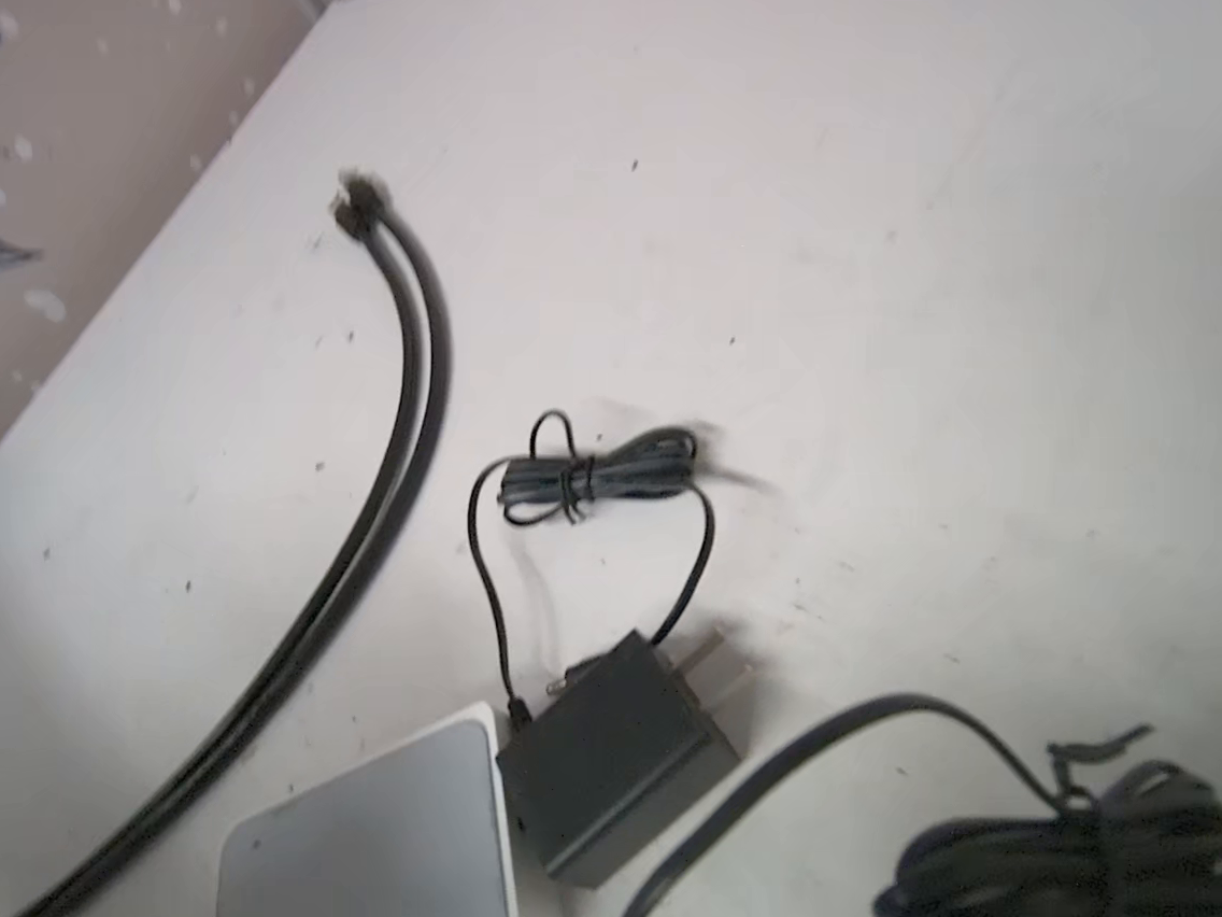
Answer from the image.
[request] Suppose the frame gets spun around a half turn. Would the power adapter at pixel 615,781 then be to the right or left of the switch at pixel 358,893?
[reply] Left.
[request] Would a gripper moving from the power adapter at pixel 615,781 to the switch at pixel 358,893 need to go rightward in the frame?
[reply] No.
